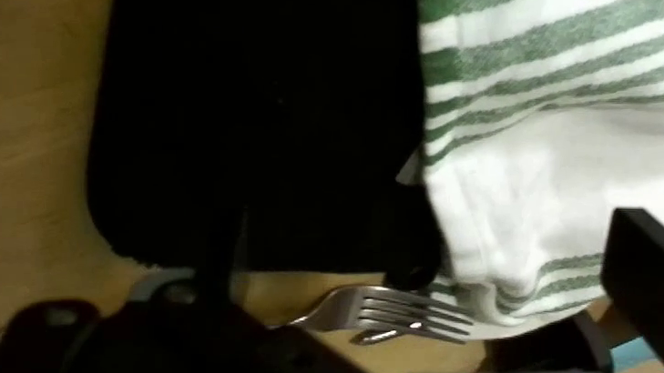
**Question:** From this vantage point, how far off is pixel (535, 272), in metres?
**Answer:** 0.297

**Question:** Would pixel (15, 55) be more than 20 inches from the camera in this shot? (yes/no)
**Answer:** No

